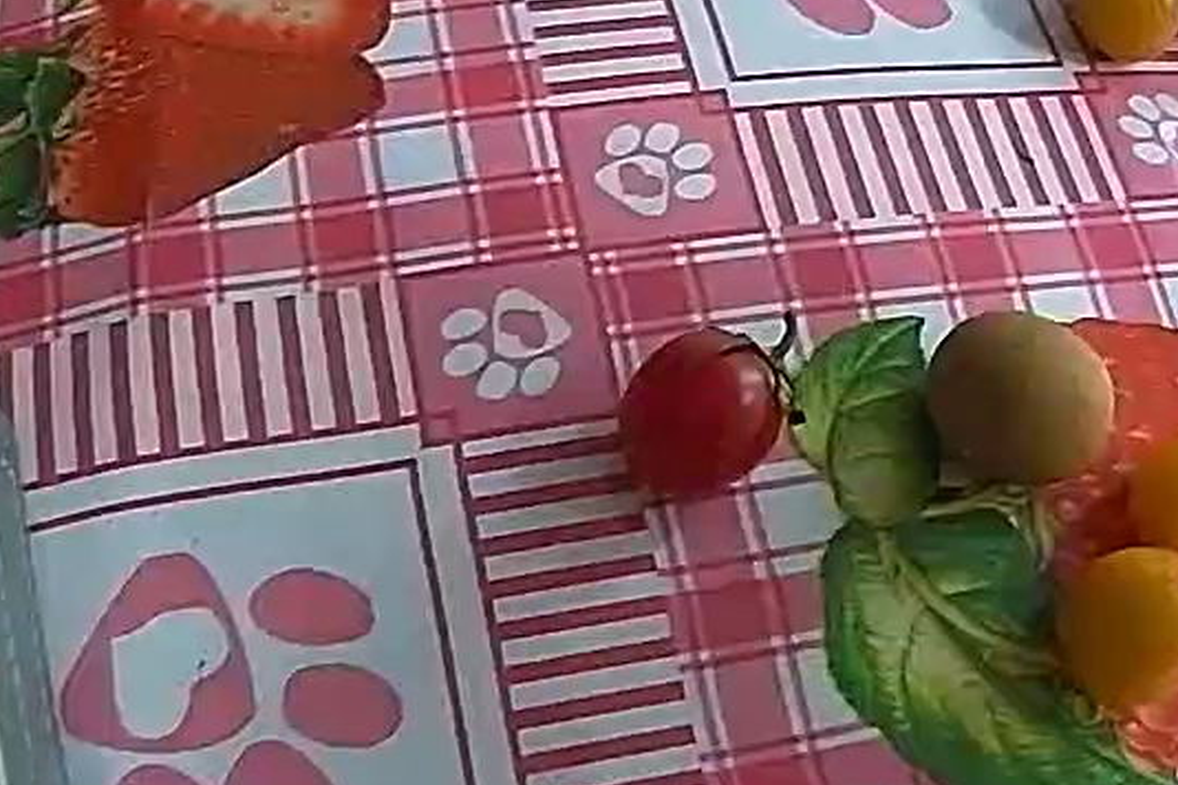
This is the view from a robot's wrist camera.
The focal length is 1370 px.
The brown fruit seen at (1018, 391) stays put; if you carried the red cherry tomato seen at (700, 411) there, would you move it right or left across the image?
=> Right.
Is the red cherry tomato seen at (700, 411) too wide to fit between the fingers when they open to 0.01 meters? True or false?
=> True.
